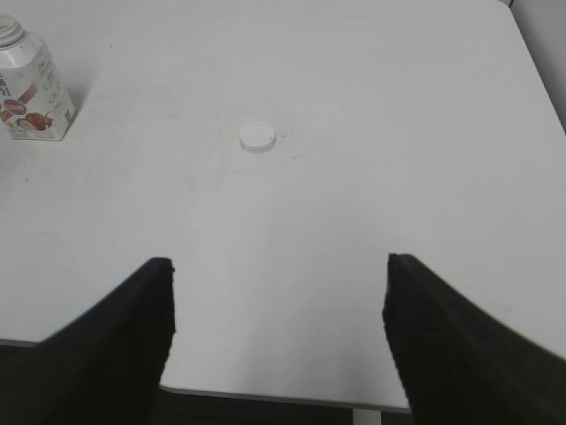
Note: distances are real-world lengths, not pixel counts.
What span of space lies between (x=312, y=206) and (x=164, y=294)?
30.9 cm

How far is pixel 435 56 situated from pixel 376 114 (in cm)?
14.1

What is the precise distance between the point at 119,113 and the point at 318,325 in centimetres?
32.1

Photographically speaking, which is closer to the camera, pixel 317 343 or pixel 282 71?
pixel 317 343

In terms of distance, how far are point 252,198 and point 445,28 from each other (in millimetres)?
383

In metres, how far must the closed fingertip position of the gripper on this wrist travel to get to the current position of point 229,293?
0.249

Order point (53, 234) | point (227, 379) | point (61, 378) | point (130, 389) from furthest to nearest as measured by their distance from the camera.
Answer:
point (53, 234), point (227, 379), point (130, 389), point (61, 378)

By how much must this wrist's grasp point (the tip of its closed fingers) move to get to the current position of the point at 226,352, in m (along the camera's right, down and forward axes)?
(-0.043, 0.093, 0.210)

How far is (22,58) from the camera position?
392 mm

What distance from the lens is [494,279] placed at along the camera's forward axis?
0.373 m

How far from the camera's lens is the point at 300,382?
0.319m

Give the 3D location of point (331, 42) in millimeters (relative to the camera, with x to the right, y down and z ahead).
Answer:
(61, -202, 574)

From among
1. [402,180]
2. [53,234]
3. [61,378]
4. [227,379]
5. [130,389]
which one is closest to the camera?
[61,378]

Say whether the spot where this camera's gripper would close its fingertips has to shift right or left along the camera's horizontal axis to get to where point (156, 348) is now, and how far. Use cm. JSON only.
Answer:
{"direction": "left", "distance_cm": 3.0}

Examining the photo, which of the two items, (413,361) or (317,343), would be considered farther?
(317,343)

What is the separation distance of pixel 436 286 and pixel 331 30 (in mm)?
550

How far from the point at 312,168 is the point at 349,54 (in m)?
0.200

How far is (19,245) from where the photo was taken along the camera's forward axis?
384 millimetres

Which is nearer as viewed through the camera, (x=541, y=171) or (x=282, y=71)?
(x=541, y=171)

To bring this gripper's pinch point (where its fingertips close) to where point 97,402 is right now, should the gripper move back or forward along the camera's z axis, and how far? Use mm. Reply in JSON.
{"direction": "back", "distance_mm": 47}

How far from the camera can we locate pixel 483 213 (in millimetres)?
413

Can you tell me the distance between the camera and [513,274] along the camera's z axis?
14.80 inches

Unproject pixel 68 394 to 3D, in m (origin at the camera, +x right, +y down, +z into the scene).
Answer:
(-0.032, 0.029, 0.064)

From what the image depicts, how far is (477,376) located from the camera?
71 millimetres

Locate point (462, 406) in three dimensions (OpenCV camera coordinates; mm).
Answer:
(31, 37, 76)

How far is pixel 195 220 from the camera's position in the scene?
1.324 ft

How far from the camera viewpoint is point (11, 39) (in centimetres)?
38.4
